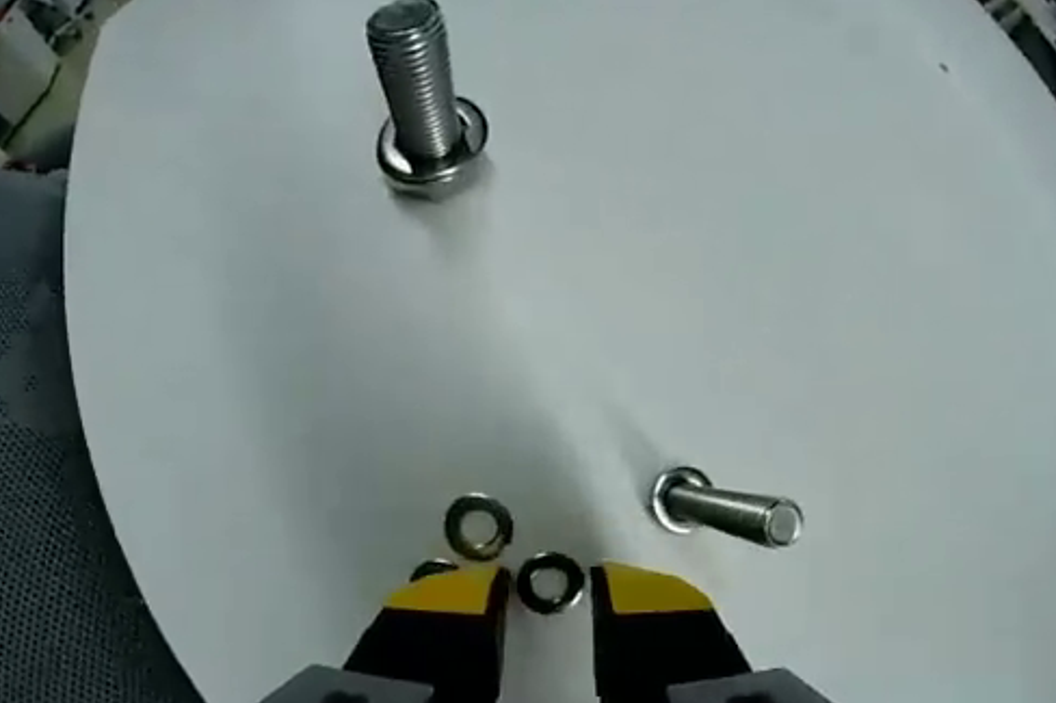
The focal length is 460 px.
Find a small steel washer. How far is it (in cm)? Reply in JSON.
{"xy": [474, 502], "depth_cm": 12.5}
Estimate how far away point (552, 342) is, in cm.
13.5
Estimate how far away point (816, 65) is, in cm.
16.9
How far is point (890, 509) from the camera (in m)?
0.128
